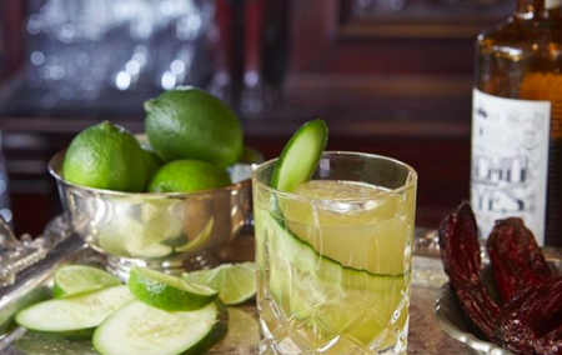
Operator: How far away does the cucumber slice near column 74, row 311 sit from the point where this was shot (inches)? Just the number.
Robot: 37.2
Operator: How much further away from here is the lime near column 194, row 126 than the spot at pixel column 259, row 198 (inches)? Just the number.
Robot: 5.4
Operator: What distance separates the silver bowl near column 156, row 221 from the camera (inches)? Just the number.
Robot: 38.8
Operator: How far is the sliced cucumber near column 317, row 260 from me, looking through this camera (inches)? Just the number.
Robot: 33.7
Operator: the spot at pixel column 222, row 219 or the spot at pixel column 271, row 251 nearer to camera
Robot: spot at pixel column 271, row 251
